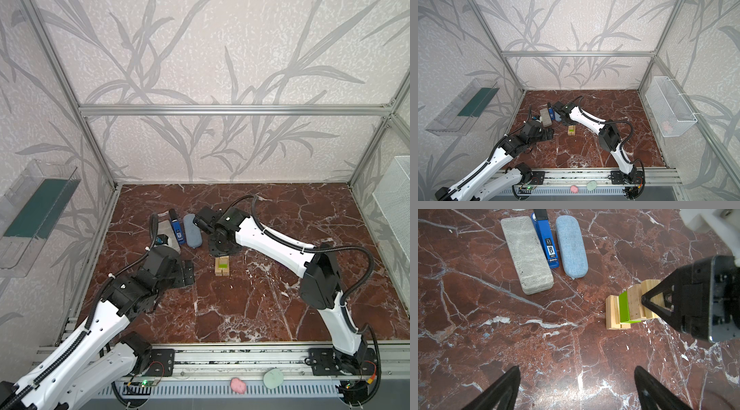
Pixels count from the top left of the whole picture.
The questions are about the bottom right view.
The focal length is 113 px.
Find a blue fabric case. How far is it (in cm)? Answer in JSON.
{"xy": [570, 245], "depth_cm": 26.8}
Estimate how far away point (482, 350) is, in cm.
21.6
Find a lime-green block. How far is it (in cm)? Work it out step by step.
Location: (624, 308)
Opposite edges: (618, 296), (631, 323)
Size in the image = sqrt((631 - 618)^2 + (323 - 296)^2) = 30 px
Physical size: about 6.3 cm
Depth = focal length * physical size / size in the image = 113 * 6.3 / 30 = 23.7 cm
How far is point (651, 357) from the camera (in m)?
0.30
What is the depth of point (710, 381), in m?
0.33
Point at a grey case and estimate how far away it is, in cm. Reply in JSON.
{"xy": [526, 254], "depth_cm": 24.0}
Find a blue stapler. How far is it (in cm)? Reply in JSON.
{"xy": [546, 243], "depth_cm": 25.0}
